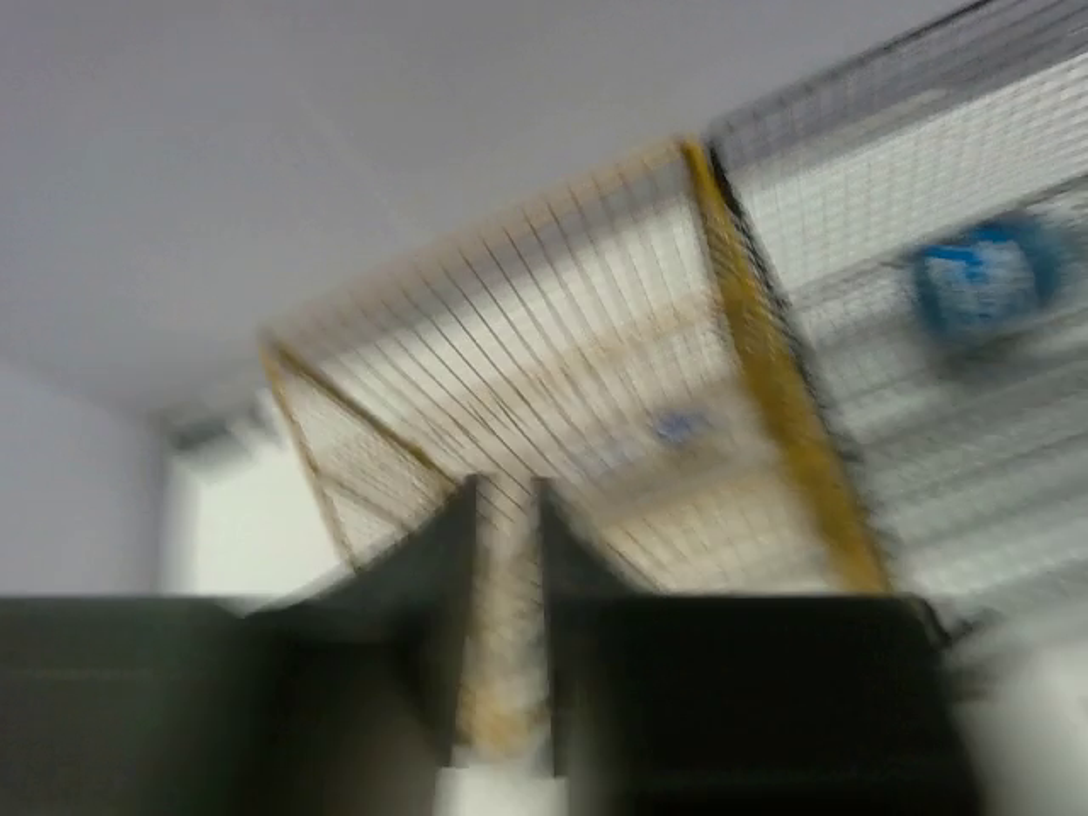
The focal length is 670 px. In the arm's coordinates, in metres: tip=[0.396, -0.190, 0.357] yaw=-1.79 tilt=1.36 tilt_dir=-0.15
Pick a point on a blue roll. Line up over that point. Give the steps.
Blue roll: at (978, 288)
Going straight down, the gripper lands at: (684, 659)
Offset right in the image ≈ 0.201 m
Offset up in the image ≈ 0.188 m
Image right, in the arm's axes = (cos(yaw), sin(yaw)) = (cos(-1.79), sin(-1.79)) = (-0.217, -0.976)
Image up, in the arm's axes = (-sin(yaw), cos(yaw)) = (0.976, -0.217)
Move = offset right × image right + offset up × image up = 0.201 × (-0.217, -0.976) + 0.188 × (0.976, -0.217) = (0.140, -0.237) m
Goal = tip + move = (0.396, -0.190) + (0.140, -0.237) = (0.536, -0.427) m
Length of the move = √(0.140² + (-0.237)²) = 0.275 m
Lined up to begin with (within 0.02 m)? 0.275 ≥ 0.02, so no
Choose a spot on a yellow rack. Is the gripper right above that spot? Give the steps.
Yellow rack: at (563, 374)
Going straight down, the gripper lands at: (684, 659)
Offset right in the image ≈ -0.076 m
Offset up in the image ≈ 0.228 m
Image right, in the arm's axes = (cos(yaw), sin(yaw)) = (cos(-1.79), sin(-1.79)) = (-0.217, -0.976)
Image up, in the arm's axes = (-sin(yaw), cos(yaw)) = (0.976, -0.217)
Move = offset right × image right + offset up × image up = -0.076 × (-0.217, -0.976) + 0.228 × (0.976, -0.217) = (0.239, 0.025) m
Goal = tip + move = (0.396, -0.190) + (0.239, 0.025) = (0.635, -0.165) m
Length of the move = √(0.239² + 0.025²) = 0.240 m
Lined up (within 0.02 m)? 0.240 ≥ 0.02, so no
